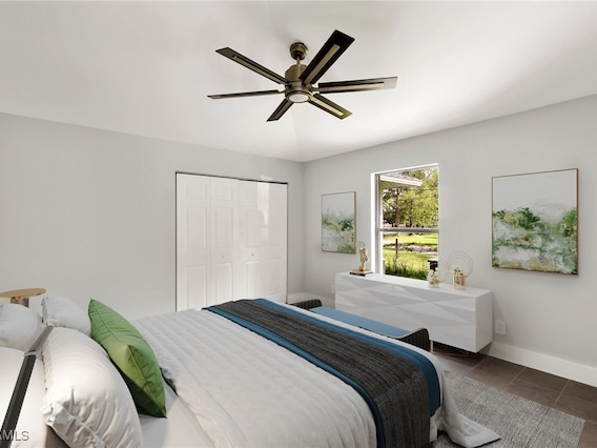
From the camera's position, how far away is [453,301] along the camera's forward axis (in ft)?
10.3

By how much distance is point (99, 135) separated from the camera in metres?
3.44

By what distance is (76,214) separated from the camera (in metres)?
3.30

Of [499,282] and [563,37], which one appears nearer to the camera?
[563,37]

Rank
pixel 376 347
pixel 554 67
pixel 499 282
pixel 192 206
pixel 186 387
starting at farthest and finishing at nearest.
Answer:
pixel 192 206 → pixel 499 282 → pixel 554 67 → pixel 376 347 → pixel 186 387

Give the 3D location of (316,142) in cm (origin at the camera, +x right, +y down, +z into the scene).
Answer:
(26, -117, 435)

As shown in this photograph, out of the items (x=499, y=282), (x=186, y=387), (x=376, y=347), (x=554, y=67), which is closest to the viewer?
(x=186, y=387)

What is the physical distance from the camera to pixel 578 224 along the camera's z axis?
2.77 m

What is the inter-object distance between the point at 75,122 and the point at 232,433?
3.62 meters

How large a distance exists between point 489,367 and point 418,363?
1.89 meters

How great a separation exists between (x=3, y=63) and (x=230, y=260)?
3.17 meters

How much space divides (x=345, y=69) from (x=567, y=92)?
1952 millimetres

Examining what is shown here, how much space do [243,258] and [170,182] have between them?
156 cm

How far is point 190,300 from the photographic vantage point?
4.16 m

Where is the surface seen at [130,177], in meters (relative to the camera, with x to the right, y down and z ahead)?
(-2.06, -0.57, 3.65)

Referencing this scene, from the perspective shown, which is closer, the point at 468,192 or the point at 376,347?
the point at 376,347

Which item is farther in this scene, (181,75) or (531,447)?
(181,75)

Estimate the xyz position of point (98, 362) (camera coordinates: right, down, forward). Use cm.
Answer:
(-76, 52, 112)

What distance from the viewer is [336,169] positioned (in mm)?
4987

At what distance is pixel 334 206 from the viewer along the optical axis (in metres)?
4.98

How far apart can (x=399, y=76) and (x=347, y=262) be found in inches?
114

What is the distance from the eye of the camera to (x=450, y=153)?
364cm

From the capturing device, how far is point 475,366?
3.03m
